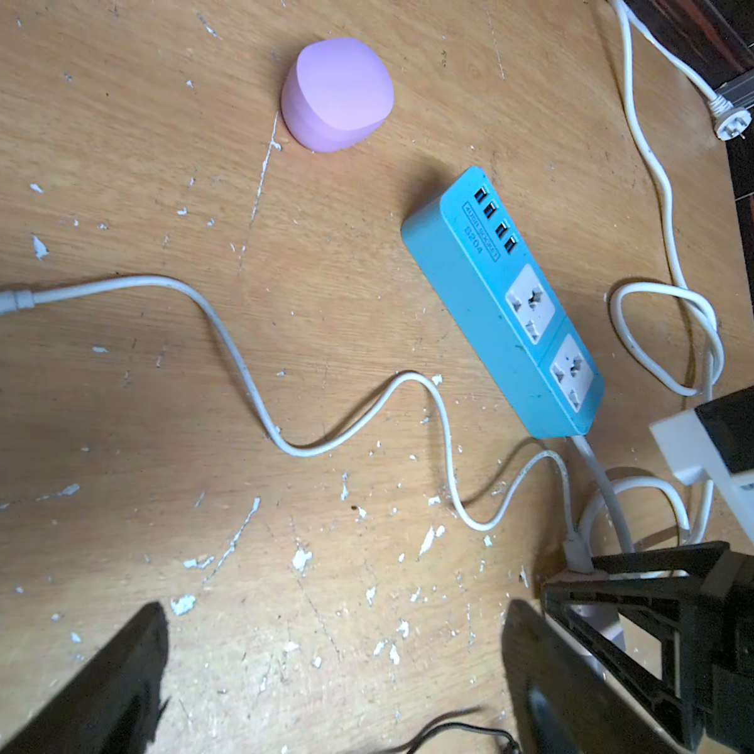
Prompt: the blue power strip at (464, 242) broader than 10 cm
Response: no

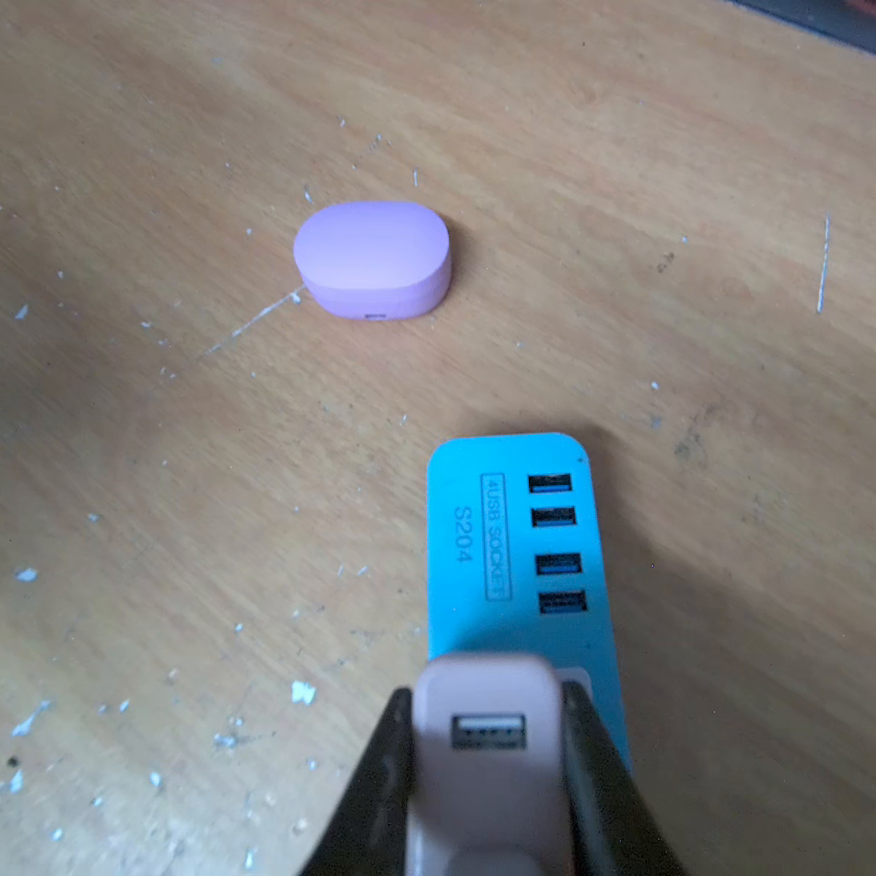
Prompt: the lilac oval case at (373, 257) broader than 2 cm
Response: yes

